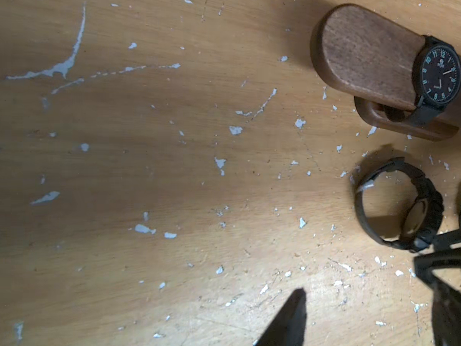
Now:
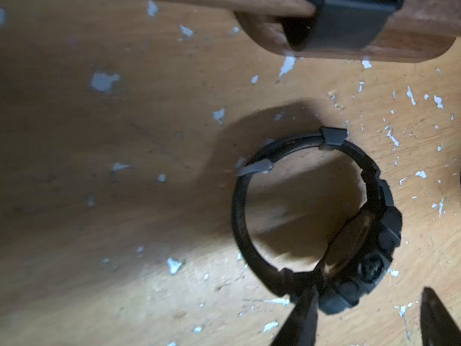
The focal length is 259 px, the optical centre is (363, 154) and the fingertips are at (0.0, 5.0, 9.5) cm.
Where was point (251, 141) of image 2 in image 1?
[350, 164]
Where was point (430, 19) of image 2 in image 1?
[450, 118]
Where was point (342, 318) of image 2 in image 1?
[378, 295]
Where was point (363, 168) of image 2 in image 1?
[415, 178]
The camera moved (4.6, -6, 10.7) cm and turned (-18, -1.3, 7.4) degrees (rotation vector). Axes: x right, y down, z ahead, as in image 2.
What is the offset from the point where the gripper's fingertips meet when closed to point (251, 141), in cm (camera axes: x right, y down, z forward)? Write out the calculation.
Match in image 1: (350, 164)
Lens distortion: small
With the camera's turn undone = (350, 164) rotated by (18, 1.3, -7.4) degrees = (352, 82)
Parallax in x = 352 − 251 = 101 px
Pixels from centre = 352 − 363 = -11 px
Depth = (focal length × move right − pixels from centre × move ahead) ÷ parallax = (259 × 4.6 − (-11) × 10.7) ÷ 101 = (1191.4 − (-117.7)) ÷ 101 = 1309.1 ÷ 101 = 13.0 cm
Right of the camera = (x − centre x) × depth ÷ focal length = (251 − 363) × 13.0 ÷ 259 = -5.6 cm
Down from the camera = (y − centre y) × depth ÷ focal length = (141 − 154) × 13.0 ÷ 259 = -0.7 cm
Offset = (right, down, depth) − fingertips = (-5.6, -0.7, 13.0) − (0.0, 5.0, 9.5) = (-5.6, -5.7, 3.5) cm
Between the fingers? no
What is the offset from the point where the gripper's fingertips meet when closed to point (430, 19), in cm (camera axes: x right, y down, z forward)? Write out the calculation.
Match in image 1: (450, 118)
Lens distortion: small
With the camera's turn undone = (450, 118) rotated by (18, 1.3, -7.4) degrees = (455, 14)
Parallax in x = 455 − 430 = 25 px
Pixels from centre = 455 − 363 = 92 px
Depth = (focal length × move right − pixels from centre × move ahead) ÷ parallax = (259 × 4.6 − 92 × 10.7) ÷ 25 = (1191.4 − 984.4) ÷ 25 = 207 ÷ 25 = 8.3 cm
Right of the camera ≈ 2.1 cm
Down from the camera ≈ -4.0 cm
Offset = (right, down, depth) − fingertips = (2.1, -4.0, 8.3) − (0.0, 5.0, 9.5) = (2.1, -9.0, -1.2) cm
Between the fingers? no
